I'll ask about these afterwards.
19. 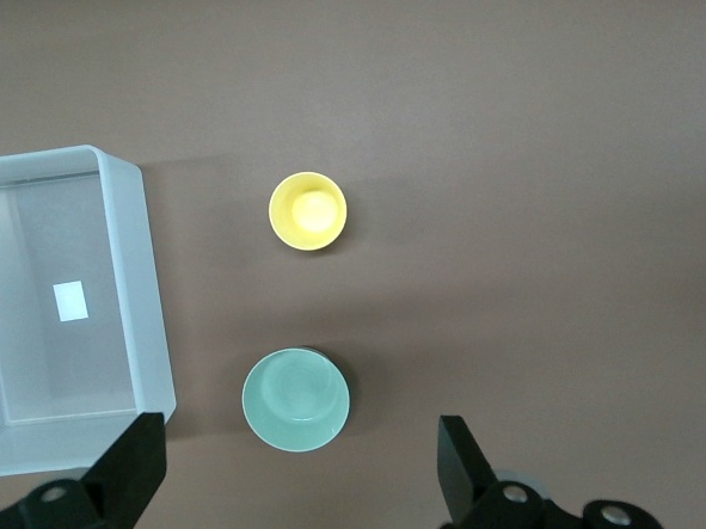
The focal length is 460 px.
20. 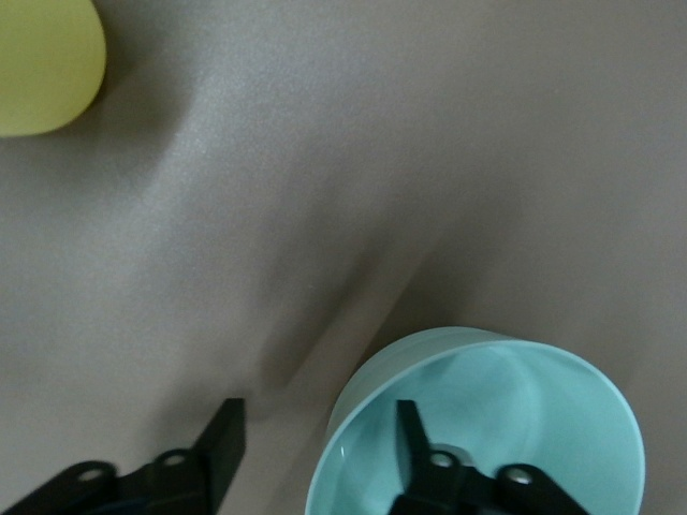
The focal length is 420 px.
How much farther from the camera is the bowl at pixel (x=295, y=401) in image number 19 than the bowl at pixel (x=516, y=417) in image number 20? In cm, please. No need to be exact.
38 cm
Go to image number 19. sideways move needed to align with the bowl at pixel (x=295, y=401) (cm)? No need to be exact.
left by 4 cm
